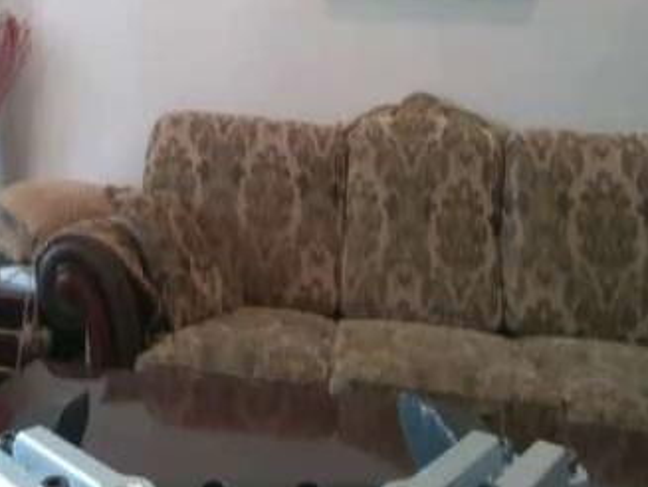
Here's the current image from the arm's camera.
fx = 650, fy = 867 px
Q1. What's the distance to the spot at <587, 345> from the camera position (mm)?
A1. About 2117 millimetres.

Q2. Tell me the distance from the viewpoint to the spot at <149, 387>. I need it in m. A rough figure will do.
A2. About 1.31 metres from the camera.

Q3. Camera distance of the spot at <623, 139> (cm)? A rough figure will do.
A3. Roughly 231 centimetres from the viewpoint.

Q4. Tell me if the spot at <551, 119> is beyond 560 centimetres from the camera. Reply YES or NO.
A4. NO

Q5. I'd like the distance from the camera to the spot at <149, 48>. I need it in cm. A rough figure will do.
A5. 262 centimetres or so.

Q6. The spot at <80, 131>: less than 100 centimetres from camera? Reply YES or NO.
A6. NO

